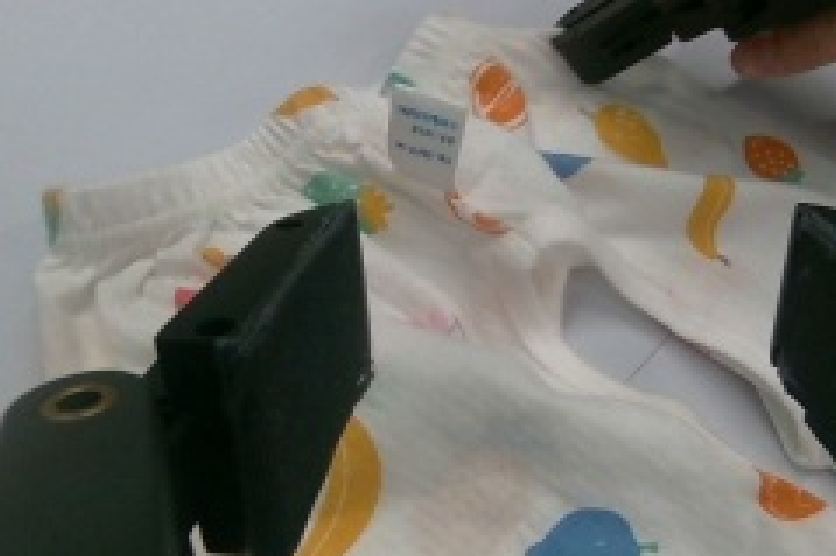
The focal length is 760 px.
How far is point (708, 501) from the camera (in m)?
0.213
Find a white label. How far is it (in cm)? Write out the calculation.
Pixel: (428, 120)
Edges: (417, 176), (430, 100)
Size in pixels = √((430 − 417)² + (176 − 100)²) = 77 px
Physical size ≈ 2.4 cm
Distance = focal length × physical size ÷ size in pixels = 760 × 2.4 ÷ 77 = 23.7 cm
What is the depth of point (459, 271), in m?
0.237
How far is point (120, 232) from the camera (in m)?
0.220
